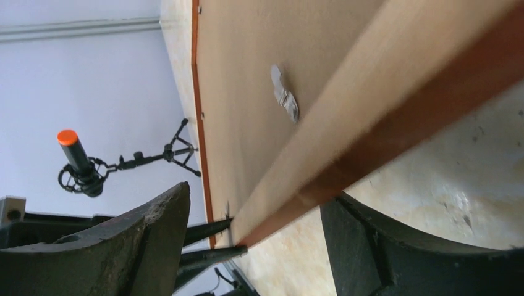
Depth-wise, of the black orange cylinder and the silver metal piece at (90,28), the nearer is the black orange cylinder.
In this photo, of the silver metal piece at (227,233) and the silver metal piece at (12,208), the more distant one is the silver metal piece at (227,233).
